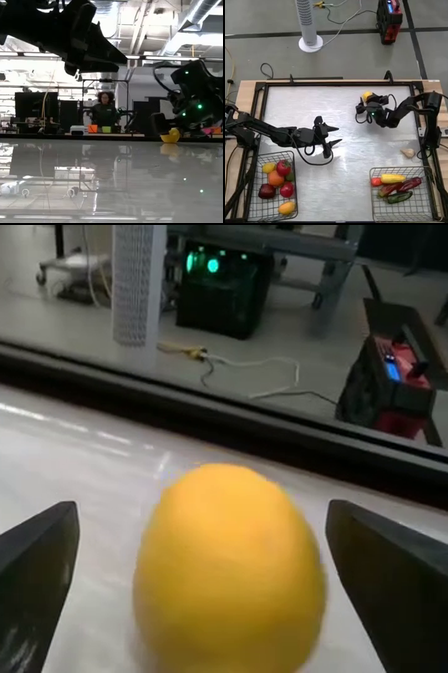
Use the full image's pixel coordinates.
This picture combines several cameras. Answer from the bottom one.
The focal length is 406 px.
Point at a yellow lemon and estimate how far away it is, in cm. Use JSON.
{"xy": [226, 568], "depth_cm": 9.7}
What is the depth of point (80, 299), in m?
2.81
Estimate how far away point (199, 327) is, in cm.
259.5
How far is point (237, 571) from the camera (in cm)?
9.7
